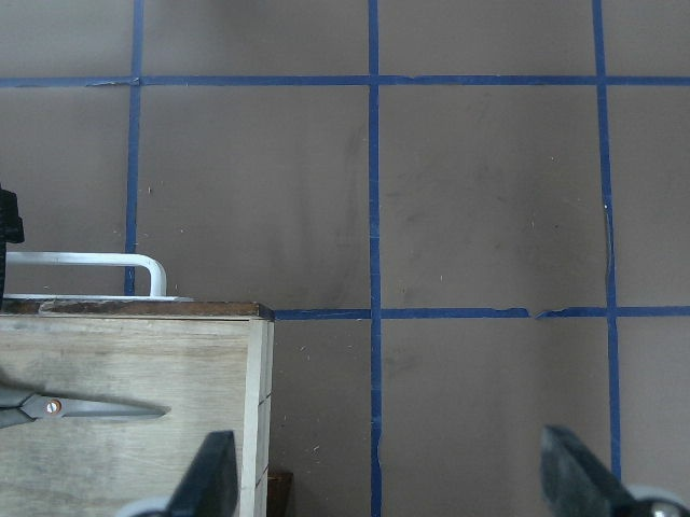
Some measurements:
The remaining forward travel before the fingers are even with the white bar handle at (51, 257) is 7.5 inches.
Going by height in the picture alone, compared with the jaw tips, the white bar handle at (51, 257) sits higher.
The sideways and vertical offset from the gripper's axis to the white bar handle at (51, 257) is 8.7 inches left and 1.5 inches up.
